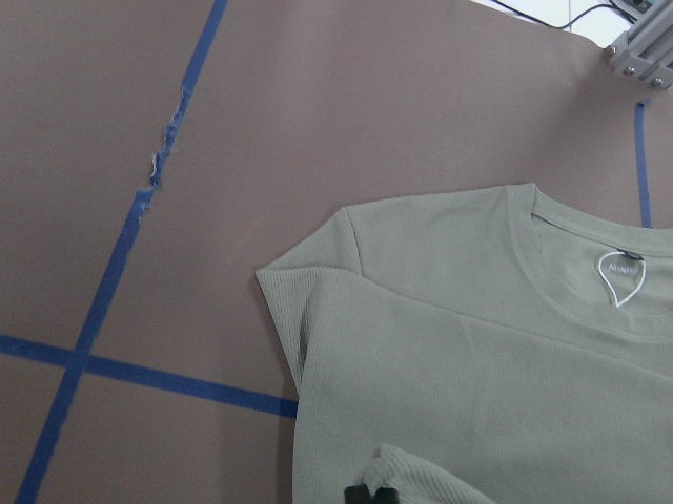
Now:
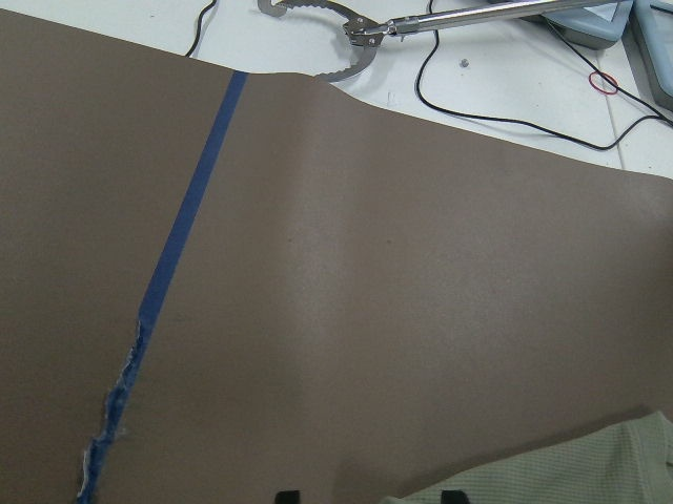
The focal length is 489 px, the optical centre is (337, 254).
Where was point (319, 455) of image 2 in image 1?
[299, 178]
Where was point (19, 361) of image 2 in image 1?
[106, 103]
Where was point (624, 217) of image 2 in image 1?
[540, 61]
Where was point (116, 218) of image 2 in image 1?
[162, 22]
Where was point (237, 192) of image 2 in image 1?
[248, 13]
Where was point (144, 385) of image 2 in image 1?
[187, 126]
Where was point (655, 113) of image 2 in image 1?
[608, 3]
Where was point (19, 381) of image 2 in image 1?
[107, 114]
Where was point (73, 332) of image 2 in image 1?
[139, 90]
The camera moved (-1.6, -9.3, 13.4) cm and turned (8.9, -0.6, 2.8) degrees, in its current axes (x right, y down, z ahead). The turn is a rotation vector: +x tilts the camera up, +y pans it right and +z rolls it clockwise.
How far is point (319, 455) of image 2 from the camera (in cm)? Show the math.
In image 1: (299, 178)
Lens distortion: small
With the camera's turn undone = (299, 178) rotated by (-8.9, 0.6, -2.8) degrees = (303, 256)
Parallax in y = 256 - 455 = -199 px
Pixels from centre = 256 - 254 = 2 px
Depth = (focal length * move down - pixels from centre * move ahead) / parallax = (489 * (-9.3) - 2 * 13.4) / (-199) = (-4547.7 - 26.8) / (-199) = -4574.5 / (-199) = 23.0 cm
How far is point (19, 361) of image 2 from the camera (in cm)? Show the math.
In image 1: (106, 103)
Lens distortion: small
With the camera's turn undone = (106, 103) rotated by (-8.9, 0.6, -2.8) degrees = (115, 194)
Parallax in y = 194 - 361 = -167 px
Pixels from centre = 194 - 254 = -60 px
Depth = (focal length * move down - pixels from centre * move ahead) / parallax = (489 * (-9.3) - (-60) * 13.4) / (-167) = (-4547.7 - (-804)) / (-167) = -3743.7 / (-167) = 22.4 cm
